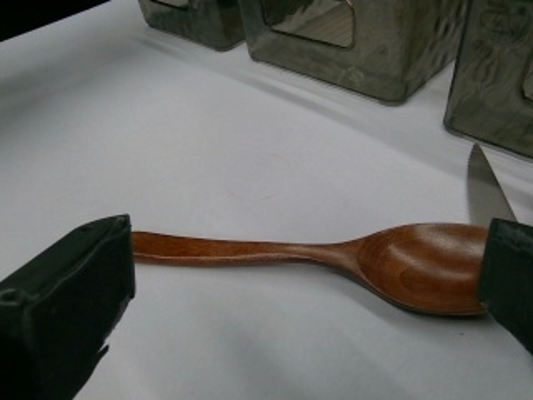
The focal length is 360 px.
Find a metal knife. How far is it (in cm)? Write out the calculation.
Location: (490, 207)
Opposite edges: (468, 195), (497, 181)
Apparent size = √((497 − 468)² + (195 − 181)²) = 32 px
Physical size ≈ 1.6 cm
Distance = focal length × physical size ÷ apparent size = 360 × 1.6 ÷ 32 = 18.0 cm
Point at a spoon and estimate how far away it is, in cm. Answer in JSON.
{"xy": [413, 262], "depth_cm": 14.1}
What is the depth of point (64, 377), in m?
0.061
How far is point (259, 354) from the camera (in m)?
0.140
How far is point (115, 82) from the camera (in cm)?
33.1
